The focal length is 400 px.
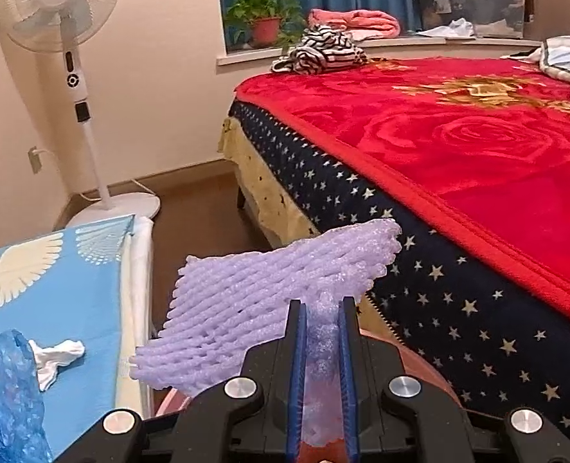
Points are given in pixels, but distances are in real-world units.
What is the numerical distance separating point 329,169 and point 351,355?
14.23 inches

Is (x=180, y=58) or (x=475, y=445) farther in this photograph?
(x=180, y=58)

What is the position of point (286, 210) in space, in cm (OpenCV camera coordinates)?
(0.3, -3.3, 62.1)

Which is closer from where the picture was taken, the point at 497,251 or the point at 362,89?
the point at 497,251

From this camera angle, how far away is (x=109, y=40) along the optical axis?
1.300 metres

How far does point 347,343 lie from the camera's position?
0.324ft

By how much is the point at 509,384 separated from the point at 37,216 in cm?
139.1

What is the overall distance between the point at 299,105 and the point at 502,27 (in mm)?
1943

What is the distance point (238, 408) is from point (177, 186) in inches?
65.45

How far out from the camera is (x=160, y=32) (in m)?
1.359

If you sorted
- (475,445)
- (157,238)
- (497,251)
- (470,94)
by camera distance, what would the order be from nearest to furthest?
(475,445) < (497,251) < (470,94) < (157,238)

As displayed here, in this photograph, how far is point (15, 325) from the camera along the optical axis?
0.409m

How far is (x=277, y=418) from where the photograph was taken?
0.244 feet

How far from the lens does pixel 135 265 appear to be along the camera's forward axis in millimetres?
489

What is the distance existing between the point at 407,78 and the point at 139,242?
24.87 inches

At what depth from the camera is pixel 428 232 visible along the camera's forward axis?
28.3 centimetres

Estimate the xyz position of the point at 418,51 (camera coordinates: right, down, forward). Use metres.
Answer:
(0.635, -0.870, 1.692)

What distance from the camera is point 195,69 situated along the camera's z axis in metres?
1.476

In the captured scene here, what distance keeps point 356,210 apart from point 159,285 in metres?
0.834

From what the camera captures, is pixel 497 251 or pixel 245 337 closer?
pixel 245 337

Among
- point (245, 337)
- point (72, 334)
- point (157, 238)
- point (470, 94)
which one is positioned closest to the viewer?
point (245, 337)

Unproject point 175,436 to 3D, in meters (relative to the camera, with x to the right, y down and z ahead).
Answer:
(-0.021, 0.039, 0.066)

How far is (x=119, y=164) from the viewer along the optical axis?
1536 mm
